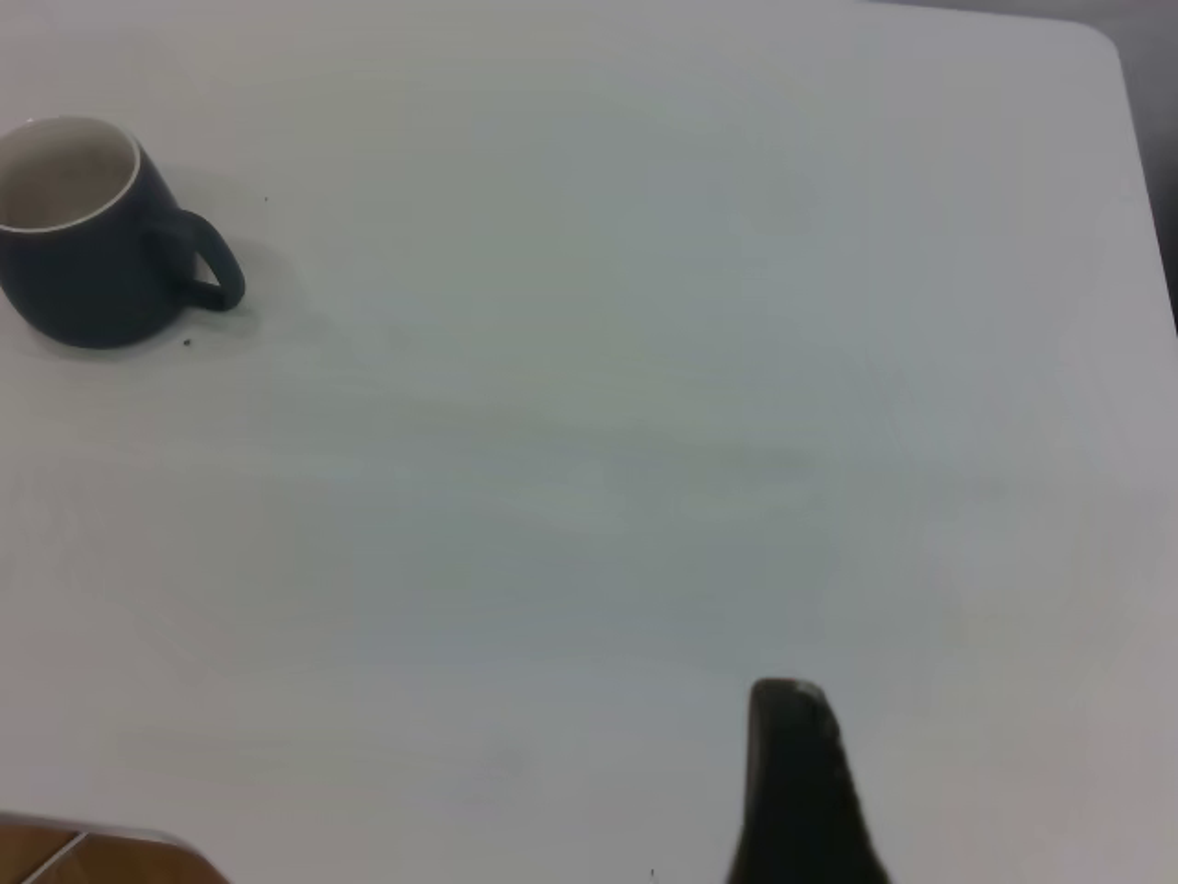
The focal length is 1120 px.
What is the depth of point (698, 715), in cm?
46.5
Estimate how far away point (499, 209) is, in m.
0.606
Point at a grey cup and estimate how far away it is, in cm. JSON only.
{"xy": [74, 249], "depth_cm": 50.2}
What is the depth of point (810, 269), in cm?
58.6
